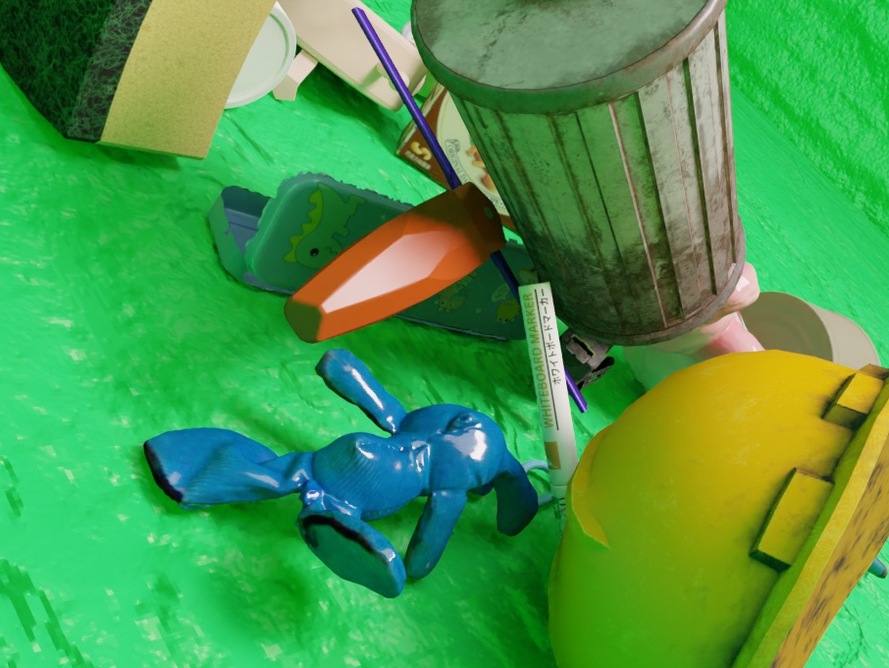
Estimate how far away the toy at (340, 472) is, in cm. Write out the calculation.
Endpoints: (145, 442), (535, 511)
True size ≈ 16.5 cm
Apparent size = √((535 - 145)² + (511 - 442)²) = 396 px
Focal length ≈ 900 px
Distance from the camera = focal length × true size / apparent size = 900 × 16.5 / 396 = 37.5 cm
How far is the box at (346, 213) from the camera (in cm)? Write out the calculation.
Endpoints: (209, 211), (535, 282)
True size ≈ 19.1 cm
Apparent size = √((535 - 209)² + (282 - 211)²) = 334 px
Distance from the camera = focal length × true size / apparent size = 900 × 19.1 / 334 = 51.5 cm
